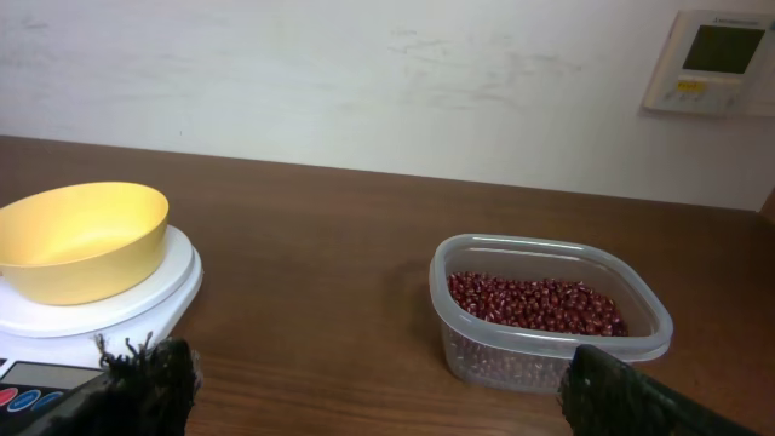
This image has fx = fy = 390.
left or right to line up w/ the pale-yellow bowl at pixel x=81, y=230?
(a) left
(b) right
(a) left
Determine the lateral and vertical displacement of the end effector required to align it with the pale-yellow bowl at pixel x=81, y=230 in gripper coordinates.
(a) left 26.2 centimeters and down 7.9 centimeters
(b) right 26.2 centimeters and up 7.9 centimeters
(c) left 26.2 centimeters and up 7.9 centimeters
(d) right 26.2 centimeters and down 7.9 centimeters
(a) left 26.2 centimeters and down 7.9 centimeters
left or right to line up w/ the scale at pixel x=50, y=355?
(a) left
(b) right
(a) left
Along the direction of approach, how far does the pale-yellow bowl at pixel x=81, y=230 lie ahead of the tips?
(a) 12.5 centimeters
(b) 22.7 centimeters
(b) 22.7 centimeters
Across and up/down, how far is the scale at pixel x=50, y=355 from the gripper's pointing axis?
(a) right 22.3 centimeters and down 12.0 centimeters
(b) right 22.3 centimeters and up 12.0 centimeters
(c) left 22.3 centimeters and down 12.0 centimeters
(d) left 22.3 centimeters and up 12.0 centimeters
(c) left 22.3 centimeters and down 12.0 centimeters
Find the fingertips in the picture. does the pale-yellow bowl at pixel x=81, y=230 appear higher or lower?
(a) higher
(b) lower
(a) higher
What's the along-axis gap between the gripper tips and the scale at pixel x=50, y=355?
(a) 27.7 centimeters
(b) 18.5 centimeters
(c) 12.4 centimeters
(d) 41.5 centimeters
(c) 12.4 centimeters
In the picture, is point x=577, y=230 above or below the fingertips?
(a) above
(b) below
(a) above
